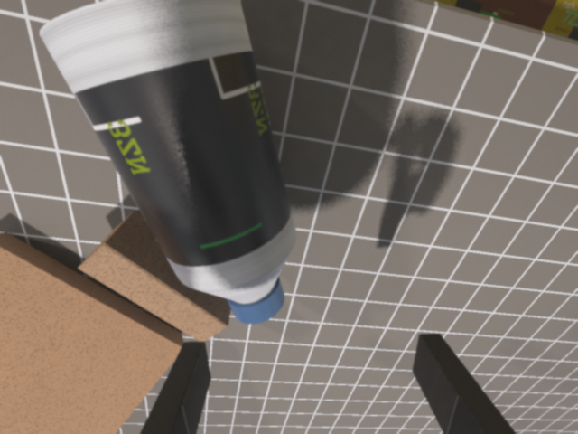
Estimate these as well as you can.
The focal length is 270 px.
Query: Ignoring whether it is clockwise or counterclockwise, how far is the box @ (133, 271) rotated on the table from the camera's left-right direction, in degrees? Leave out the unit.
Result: 51
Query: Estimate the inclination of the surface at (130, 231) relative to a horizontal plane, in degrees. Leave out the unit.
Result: 90
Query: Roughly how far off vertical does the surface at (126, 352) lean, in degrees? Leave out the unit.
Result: 58
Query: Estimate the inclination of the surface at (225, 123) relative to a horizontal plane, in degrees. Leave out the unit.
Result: 38
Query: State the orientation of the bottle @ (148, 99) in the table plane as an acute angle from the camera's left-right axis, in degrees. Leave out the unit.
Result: 78
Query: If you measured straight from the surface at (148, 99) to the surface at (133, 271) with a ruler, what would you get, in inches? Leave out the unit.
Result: 4
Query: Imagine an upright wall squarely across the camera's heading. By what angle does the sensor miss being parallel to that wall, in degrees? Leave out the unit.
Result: 60
